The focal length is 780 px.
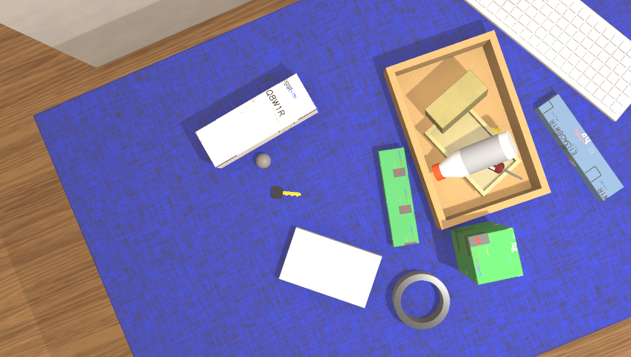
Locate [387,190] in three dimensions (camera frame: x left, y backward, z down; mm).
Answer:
(-129, -1395, 21)

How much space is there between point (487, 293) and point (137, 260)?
0.653 metres

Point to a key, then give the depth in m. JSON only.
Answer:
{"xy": [280, 193], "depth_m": 1.435}

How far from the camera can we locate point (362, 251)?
1.407 m

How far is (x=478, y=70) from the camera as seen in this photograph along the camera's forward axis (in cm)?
142.5

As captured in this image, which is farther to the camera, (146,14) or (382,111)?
(146,14)

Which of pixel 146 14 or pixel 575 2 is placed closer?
pixel 575 2

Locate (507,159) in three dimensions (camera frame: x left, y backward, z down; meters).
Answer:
(-0.323, -1.306, -0.032)

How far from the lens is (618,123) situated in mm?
1418

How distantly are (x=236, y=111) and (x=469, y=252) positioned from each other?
471mm

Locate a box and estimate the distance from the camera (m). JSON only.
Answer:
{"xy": [257, 121], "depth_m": 1.369}

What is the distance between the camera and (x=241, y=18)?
2.103 meters

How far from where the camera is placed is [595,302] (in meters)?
1.418

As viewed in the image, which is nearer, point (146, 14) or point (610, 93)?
point (610, 93)

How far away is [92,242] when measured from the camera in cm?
145.1

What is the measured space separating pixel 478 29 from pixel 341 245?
1.544 feet

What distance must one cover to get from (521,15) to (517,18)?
1.1cm

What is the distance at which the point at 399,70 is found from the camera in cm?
135.8

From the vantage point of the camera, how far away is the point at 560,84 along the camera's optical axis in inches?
56.00
